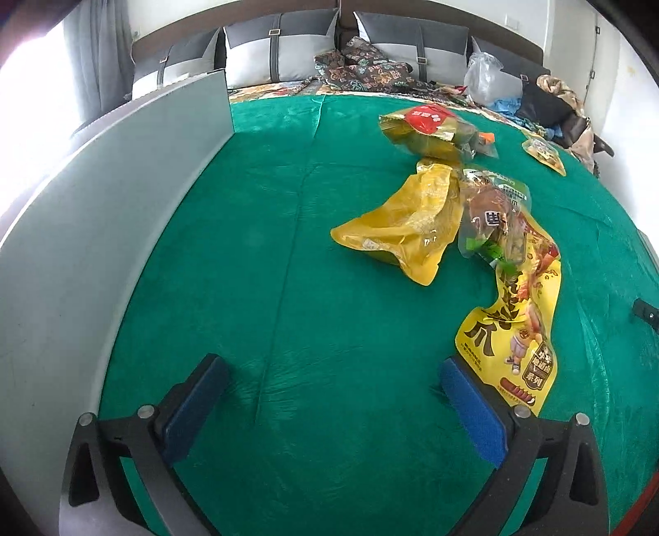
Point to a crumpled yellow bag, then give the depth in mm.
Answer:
[407,227], 136 mm

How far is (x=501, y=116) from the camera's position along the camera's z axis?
2.535ft

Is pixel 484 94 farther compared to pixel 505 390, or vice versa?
pixel 484 94

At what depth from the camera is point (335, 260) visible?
0.491 feet

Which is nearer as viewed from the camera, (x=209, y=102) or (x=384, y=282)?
(x=384, y=282)

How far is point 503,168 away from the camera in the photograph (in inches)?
9.62

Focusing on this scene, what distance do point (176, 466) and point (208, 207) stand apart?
7.28 inches

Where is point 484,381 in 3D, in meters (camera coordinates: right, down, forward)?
(0.076, 0.050, 0.102)

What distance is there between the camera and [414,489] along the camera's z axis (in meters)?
0.077

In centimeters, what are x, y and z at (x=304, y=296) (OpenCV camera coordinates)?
(-1.5, 0.8, 13.5)

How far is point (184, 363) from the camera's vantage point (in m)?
0.110

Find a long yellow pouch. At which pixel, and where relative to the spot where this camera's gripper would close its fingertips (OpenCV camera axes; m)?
(514, 330), offset (0.101, -0.008, -0.019)

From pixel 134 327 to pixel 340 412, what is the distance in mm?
132

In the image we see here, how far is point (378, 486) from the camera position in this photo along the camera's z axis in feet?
0.259

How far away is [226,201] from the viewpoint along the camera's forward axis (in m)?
0.189

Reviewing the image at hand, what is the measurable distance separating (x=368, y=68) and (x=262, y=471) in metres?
1.087

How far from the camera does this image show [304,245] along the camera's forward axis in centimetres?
15.7

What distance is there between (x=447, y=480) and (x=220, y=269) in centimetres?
16.8

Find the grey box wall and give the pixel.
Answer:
[103, 205]

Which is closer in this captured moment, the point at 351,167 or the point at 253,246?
the point at 253,246
